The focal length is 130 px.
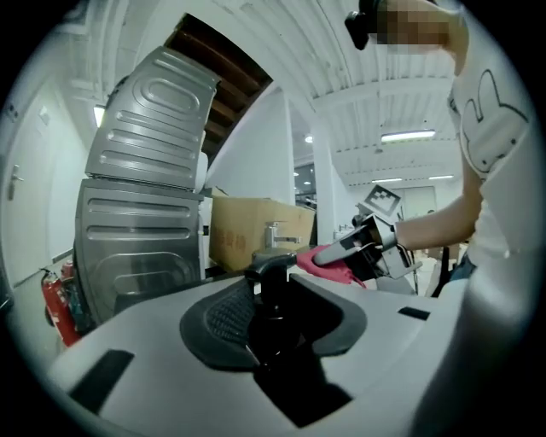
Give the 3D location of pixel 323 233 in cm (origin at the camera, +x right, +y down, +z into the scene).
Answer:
(75.3, 27.8, 173.6)

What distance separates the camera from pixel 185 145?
49.6cm

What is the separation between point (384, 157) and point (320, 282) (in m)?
4.588

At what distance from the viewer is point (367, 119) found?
1.735m

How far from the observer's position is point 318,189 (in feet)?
6.058

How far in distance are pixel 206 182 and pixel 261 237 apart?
2162 mm

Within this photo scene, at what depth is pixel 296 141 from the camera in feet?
9.467

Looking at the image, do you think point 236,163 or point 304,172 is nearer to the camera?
point 236,163

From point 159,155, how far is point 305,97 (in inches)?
74.15

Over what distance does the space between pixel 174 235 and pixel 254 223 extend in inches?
14.05

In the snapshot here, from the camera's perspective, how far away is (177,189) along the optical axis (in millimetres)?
479

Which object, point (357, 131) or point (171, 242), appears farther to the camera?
point (357, 131)

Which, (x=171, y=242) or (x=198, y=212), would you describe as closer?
(x=171, y=242)

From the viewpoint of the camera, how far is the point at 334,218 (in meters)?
1.716

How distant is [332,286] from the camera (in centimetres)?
7.2

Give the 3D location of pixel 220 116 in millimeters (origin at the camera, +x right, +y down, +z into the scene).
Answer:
(-661, -1287, 1393)

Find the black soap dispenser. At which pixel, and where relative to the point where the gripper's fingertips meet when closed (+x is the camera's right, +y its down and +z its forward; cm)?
(271,286), offset (-0.7, 0.5, -1.5)

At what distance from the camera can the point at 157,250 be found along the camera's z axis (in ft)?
1.312
